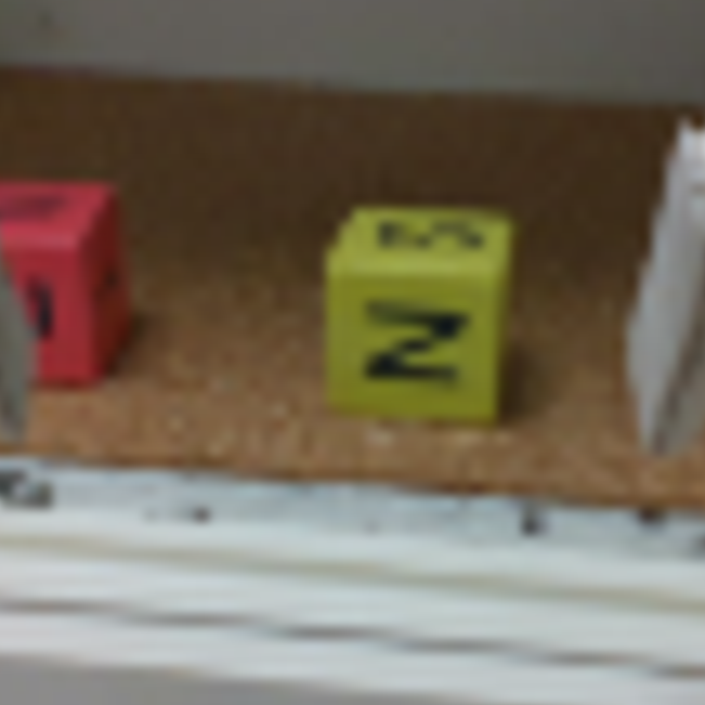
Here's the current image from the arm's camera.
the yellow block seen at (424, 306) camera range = 0.27 metres
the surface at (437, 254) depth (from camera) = 0.27 metres
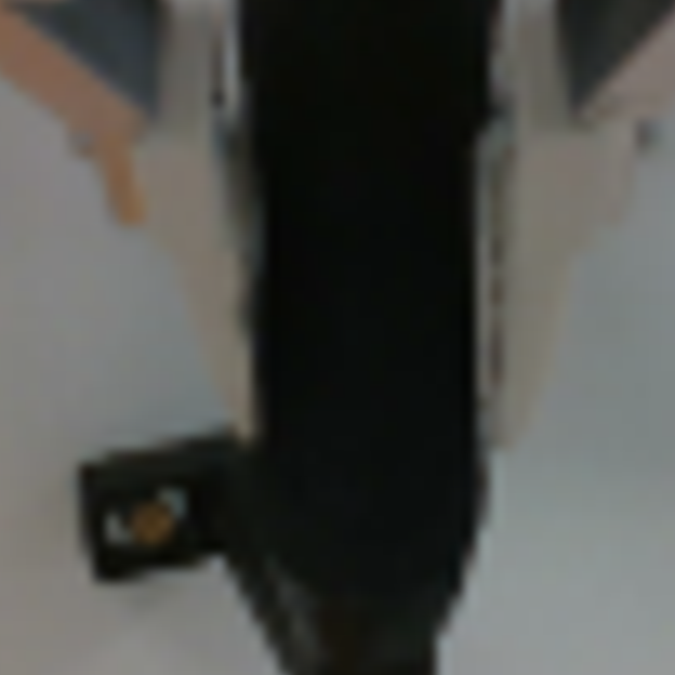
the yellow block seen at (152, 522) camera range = 0.23 metres
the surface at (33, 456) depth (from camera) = 0.22 metres
